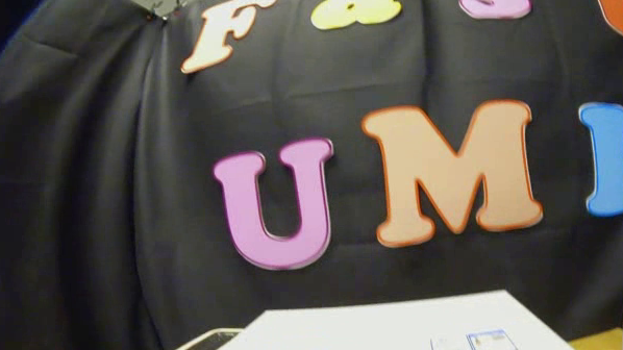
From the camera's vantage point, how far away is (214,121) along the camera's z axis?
78.9cm

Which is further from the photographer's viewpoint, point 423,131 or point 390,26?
point 390,26

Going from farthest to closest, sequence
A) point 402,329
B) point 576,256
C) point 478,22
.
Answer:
point 478,22 → point 576,256 → point 402,329

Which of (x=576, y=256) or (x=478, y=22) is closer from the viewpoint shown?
(x=576, y=256)

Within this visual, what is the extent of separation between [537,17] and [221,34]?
0.828 metres

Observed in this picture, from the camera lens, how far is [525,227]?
20.82 inches

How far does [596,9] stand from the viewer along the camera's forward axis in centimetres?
52.4

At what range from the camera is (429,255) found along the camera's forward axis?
0.578 metres

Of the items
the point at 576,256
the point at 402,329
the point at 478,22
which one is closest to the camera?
the point at 402,329

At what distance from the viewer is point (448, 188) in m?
0.578

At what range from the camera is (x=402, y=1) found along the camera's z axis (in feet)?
2.324

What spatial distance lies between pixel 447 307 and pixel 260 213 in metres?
0.444

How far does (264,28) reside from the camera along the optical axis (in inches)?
32.90

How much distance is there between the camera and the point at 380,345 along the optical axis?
0.291 metres

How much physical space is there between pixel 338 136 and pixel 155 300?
2.035 feet

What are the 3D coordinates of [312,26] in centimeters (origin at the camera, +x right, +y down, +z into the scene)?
(-3.5, -42.4, 77.7)

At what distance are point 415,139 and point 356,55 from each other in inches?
10.61

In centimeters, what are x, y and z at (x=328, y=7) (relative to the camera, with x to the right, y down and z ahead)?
(-0.3, -49.7, 78.4)

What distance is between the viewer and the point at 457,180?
0.574 m

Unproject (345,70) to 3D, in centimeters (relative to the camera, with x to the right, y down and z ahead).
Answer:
(5.6, -26.0, 70.4)

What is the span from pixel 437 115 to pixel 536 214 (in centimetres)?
29.6

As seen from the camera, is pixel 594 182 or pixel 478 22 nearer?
pixel 594 182

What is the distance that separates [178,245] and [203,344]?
0.274m
